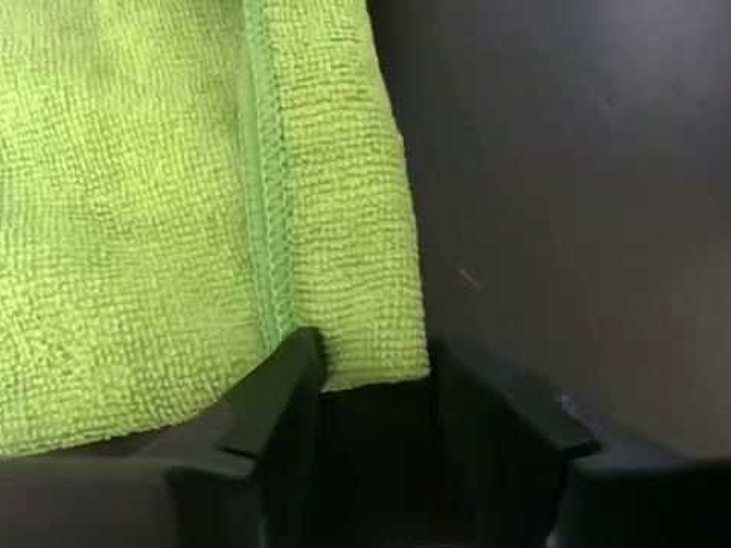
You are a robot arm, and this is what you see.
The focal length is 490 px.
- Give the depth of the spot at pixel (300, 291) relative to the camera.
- 10.7 cm
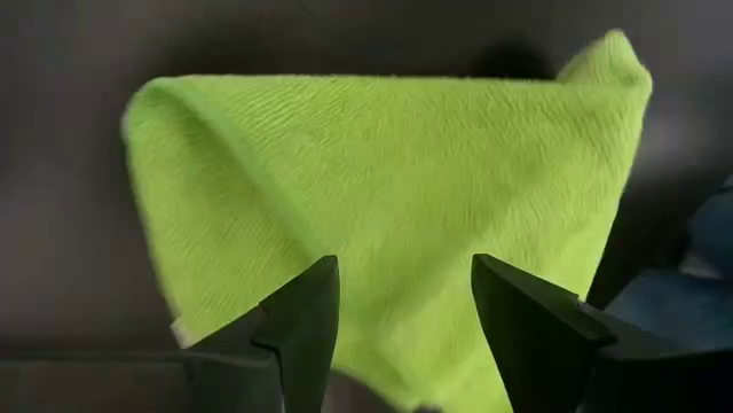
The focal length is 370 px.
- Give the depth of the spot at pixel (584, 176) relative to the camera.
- 12.6 cm
